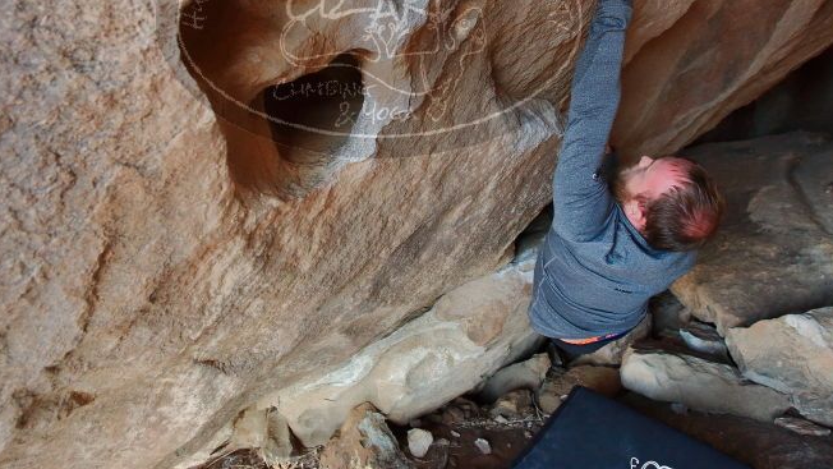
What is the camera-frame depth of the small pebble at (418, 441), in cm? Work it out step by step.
Edges: (418, 427), (418, 458)
Actual span parallel to the image plane: about 11.1 cm
Span in pixels = 458 - 427 = 31 px
Focal length: about 630 px
Depth = focal length * actual span / span in pixels = 630 * 11.1 / 31 = 225.6 cm
